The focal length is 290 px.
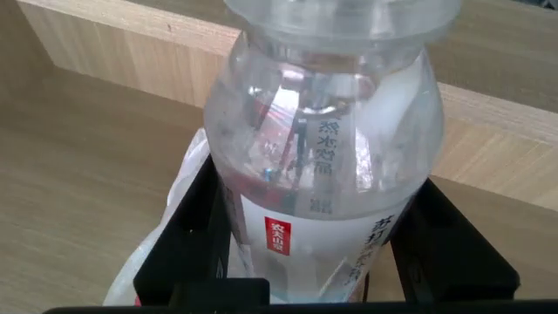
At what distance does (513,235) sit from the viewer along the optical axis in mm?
383

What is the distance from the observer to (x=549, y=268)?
0.362 meters

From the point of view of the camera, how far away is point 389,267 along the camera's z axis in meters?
0.345

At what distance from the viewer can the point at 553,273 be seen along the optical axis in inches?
14.15

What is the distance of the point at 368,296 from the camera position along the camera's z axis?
326 millimetres

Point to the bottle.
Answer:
(331,157)

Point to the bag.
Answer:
[178, 196]
